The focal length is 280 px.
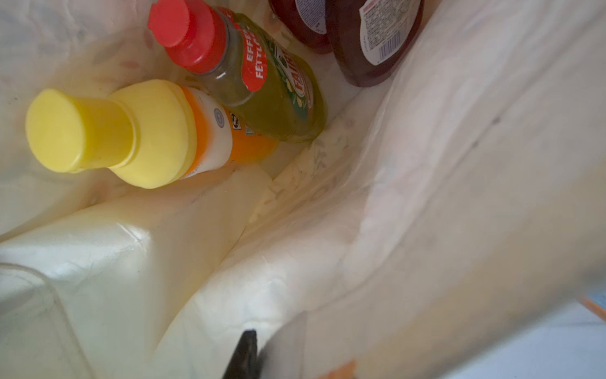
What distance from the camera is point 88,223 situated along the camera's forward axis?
12.2cm

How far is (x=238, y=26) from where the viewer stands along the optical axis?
0.465 feet

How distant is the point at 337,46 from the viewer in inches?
8.50

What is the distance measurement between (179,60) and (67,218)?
0.287 feet

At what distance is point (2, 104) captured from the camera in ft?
0.286

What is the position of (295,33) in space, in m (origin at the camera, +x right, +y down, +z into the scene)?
(-0.008, -0.124, 0.236)

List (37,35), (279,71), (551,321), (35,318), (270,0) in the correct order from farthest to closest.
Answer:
(551,321)
(270,0)
(279,71)
(35,318)
(37,35)

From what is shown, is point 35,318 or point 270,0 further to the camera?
point 270,0

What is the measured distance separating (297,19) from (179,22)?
0.129 meters

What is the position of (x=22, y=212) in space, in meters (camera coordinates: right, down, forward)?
(-0.120, 0.009, 0.106)

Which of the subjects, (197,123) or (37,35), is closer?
(37,35)

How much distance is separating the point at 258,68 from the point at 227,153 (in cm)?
5.0

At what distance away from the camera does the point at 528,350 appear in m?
0.274

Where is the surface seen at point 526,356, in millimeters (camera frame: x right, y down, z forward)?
(205, 145, 275)

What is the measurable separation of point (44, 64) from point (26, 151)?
3.2 centimetres

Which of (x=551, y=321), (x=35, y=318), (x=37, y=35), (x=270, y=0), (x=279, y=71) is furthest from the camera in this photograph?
(x=551, y=321)

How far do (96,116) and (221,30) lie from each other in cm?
6.6

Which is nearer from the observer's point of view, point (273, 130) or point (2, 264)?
point (2, 264)

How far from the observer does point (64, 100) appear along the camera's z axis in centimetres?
8.4

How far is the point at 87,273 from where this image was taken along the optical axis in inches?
4.83

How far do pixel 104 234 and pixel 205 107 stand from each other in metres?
0.076

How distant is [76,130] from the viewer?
0.085m

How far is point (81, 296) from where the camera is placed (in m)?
0.122
